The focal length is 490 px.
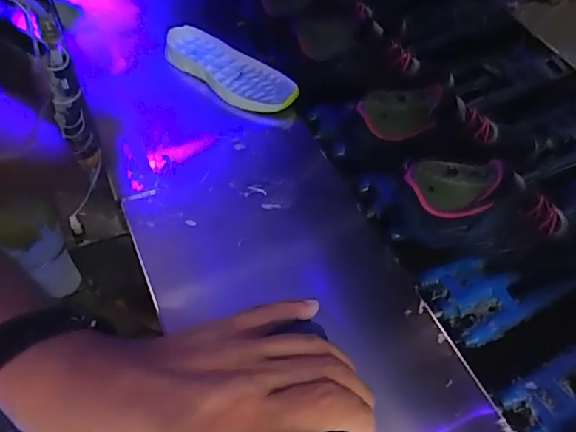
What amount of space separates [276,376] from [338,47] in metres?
0.521

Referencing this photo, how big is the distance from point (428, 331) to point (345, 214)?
15.4 cm

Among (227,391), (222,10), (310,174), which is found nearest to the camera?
(227,391)

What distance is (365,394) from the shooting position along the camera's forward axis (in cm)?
25.7

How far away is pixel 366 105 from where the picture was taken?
1.862 feet

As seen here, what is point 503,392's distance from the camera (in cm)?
47.6

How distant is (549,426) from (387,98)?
375 millimetres

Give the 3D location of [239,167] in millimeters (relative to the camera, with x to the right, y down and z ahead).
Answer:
(-58, -58, 579)

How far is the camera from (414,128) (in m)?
0.572

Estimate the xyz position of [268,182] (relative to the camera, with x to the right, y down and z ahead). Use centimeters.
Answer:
(-2.2, -3.9, 56.3)

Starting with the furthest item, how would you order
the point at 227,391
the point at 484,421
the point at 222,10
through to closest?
the point at 222,10
the point at 484,421
the point at 227,391

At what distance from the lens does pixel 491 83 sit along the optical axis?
72.9cm

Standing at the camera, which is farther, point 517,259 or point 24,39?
point 24,39

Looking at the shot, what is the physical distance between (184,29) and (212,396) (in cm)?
60.2

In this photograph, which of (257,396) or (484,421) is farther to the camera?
(484,421)

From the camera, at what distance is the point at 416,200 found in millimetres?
535

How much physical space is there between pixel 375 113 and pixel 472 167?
0.131 metres

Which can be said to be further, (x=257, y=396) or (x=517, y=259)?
(x=517, y=259)

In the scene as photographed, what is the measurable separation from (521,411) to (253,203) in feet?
1.120

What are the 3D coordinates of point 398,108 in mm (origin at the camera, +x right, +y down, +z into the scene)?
(129, -125, 565)

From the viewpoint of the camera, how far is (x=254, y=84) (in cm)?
65.5

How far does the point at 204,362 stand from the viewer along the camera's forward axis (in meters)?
0.238

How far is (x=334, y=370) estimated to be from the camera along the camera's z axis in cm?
25.3
